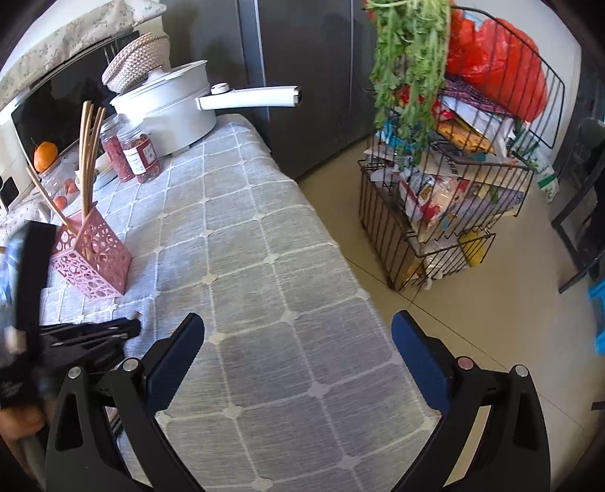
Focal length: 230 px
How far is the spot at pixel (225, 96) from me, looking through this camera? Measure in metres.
It's 0.36 metres away.

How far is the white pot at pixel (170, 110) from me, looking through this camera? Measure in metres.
It's 0.34 metres away.

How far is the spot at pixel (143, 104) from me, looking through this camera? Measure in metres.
It's 0.30 metres away.

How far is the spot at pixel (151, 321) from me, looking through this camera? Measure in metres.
It's 0.21 metres away.

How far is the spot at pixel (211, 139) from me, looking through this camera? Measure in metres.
It's 0.44 metres away.

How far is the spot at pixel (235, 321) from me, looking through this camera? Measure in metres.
It's 0.21 metres away.

